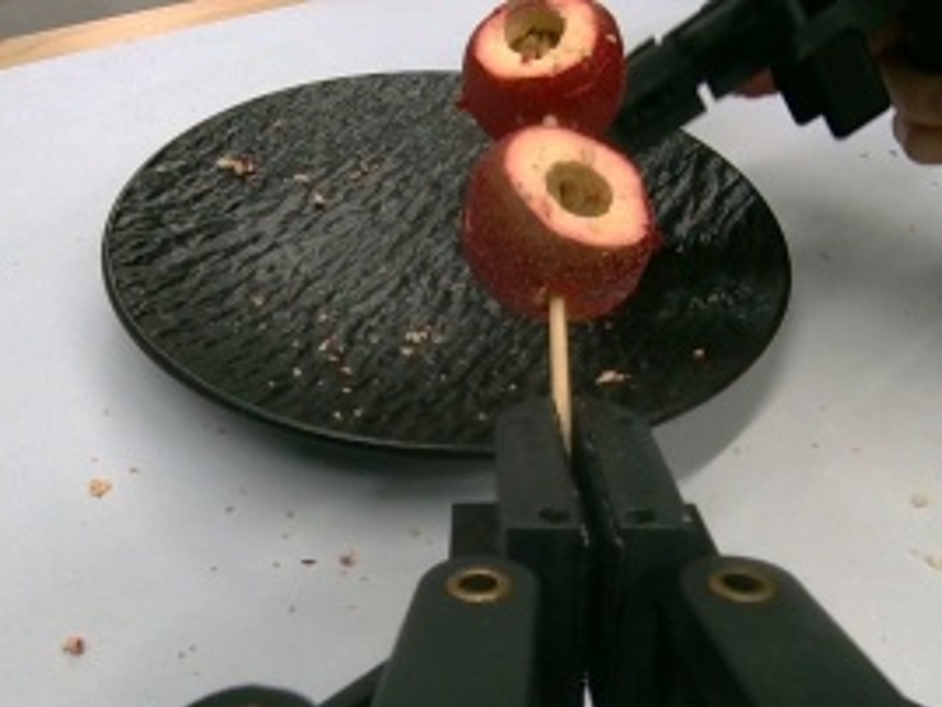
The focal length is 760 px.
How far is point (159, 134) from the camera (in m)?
0.309
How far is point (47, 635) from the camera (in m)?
0.158
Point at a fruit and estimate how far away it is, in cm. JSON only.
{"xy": [562, 236], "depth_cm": 9.4}
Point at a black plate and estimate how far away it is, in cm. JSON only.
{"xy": [299, 299], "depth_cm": 22.3}
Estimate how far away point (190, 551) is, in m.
0.174
